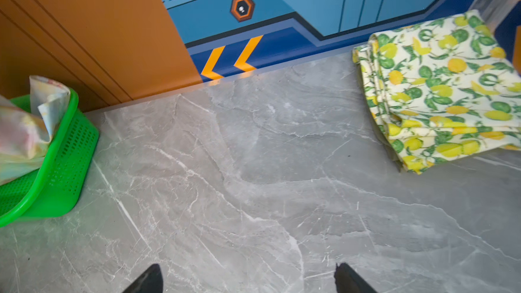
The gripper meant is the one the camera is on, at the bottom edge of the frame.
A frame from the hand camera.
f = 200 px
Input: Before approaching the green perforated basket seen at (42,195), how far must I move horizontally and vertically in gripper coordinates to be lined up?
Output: Shift 351 millimeters to the left and 107 millimeters down.
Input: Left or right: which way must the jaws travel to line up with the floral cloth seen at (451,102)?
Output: Pretty sure it's right.
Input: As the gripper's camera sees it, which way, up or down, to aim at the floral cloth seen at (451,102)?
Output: Up, as the camera sees it.
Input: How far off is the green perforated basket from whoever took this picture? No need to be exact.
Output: That's 333 millimeters.
